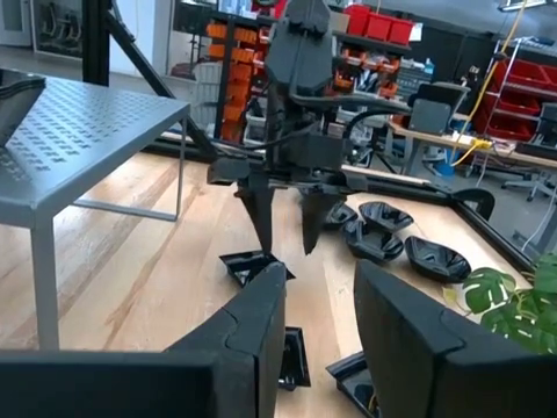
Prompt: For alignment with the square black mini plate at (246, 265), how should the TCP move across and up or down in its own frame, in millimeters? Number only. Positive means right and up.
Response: (-48, -144)

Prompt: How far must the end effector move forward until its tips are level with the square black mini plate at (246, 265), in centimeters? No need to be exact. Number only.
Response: 27

